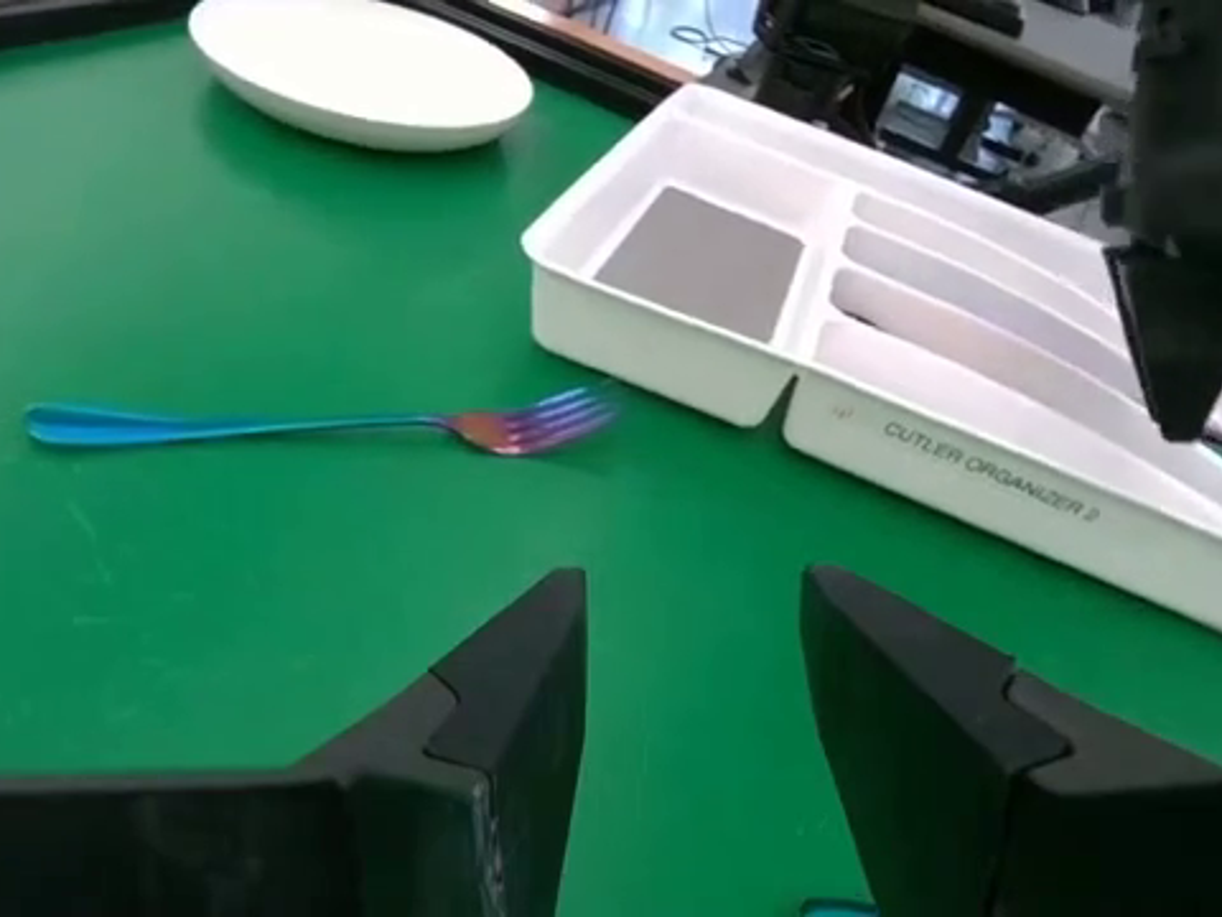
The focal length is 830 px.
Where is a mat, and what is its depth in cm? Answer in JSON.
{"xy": [688, 612], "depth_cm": 28.6}
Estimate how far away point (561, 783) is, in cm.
8.6
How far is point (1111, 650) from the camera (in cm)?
33.0
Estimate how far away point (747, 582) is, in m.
0.303
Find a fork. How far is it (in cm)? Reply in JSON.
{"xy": [309, 429], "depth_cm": 29.6}
